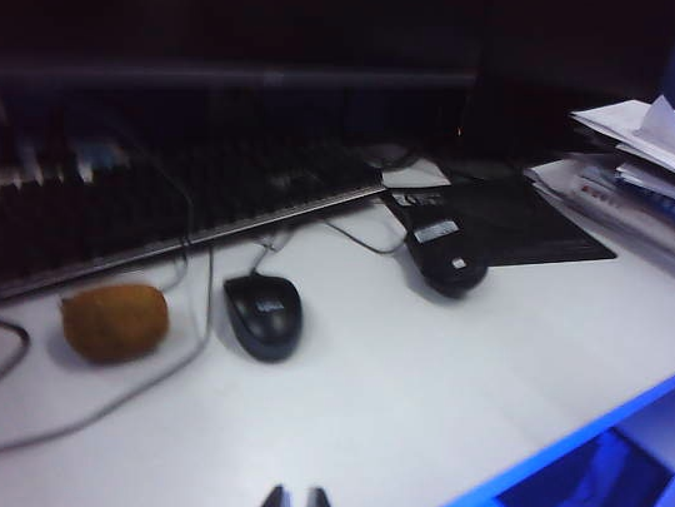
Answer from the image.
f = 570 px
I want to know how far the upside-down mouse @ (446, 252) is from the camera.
54.8 centimeters.
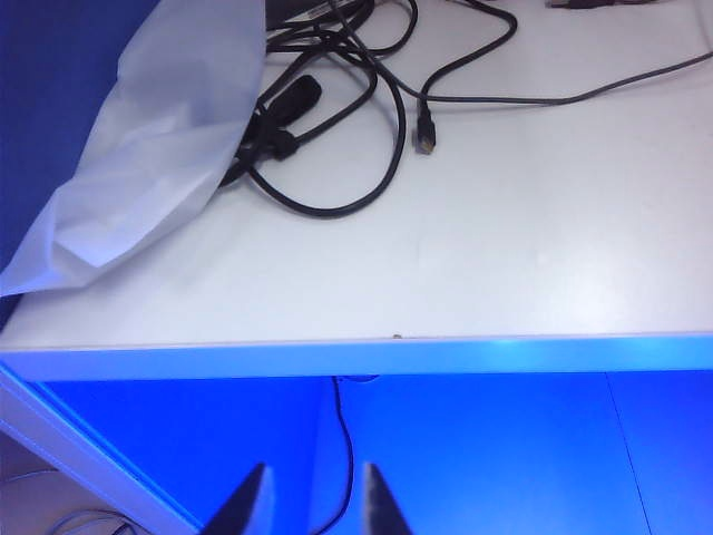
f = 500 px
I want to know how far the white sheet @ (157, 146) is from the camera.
26.7 centimeters.
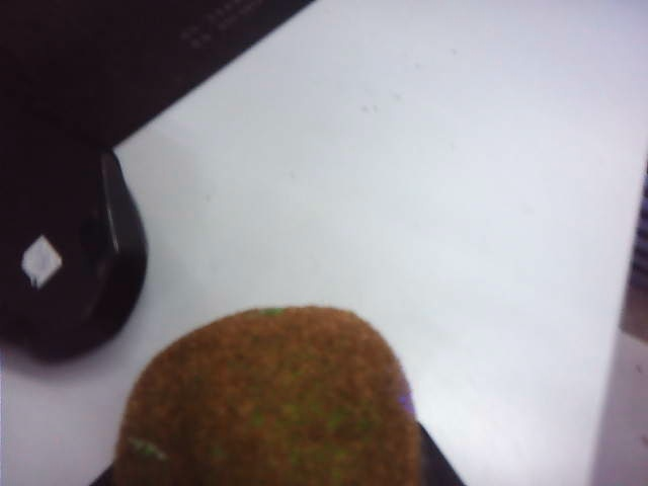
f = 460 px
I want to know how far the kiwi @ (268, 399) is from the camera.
7.1 centimeters.
